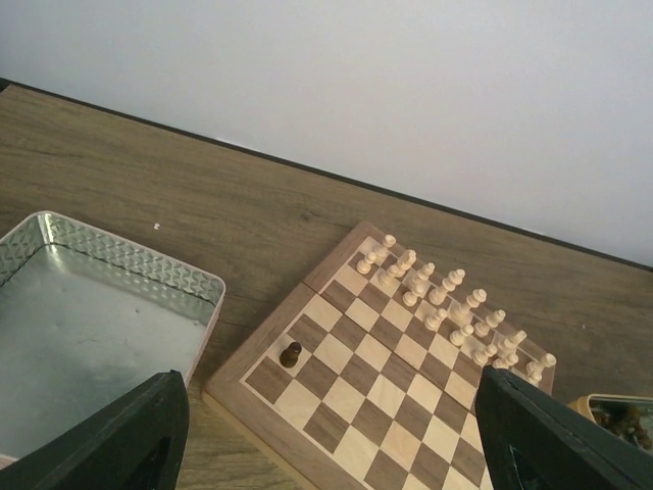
- Quick one: depth of pixel (442, 301)?
- approximately 46.2 cm
- which one closer to camera, pixel (84, 349) or pixel (614, 177)?
- pixel (84, 349)
- Distance between pixel (471, 110) and pixel (614, 177) please
- approximately 28.6 cm
- Compute the depth of pixel (471, 110) in camera coordinates.
- approximately 54.3 cm
